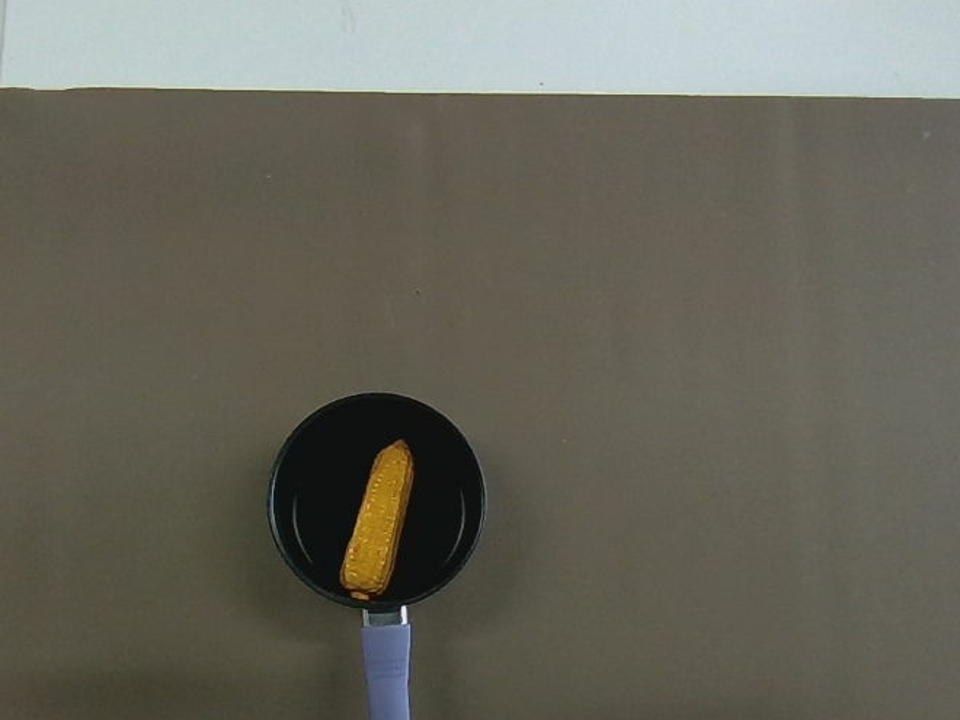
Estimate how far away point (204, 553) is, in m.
0.87
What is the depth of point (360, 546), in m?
0.83
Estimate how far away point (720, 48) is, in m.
0.94
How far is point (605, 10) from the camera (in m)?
0.95
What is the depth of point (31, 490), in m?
0.87
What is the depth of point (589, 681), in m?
0.86
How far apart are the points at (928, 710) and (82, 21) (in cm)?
98.5
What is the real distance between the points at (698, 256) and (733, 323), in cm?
7.2
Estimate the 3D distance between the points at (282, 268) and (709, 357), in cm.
39.3
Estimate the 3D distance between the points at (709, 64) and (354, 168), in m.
0.35
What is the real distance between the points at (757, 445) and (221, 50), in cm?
61.5
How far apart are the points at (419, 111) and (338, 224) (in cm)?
13.4
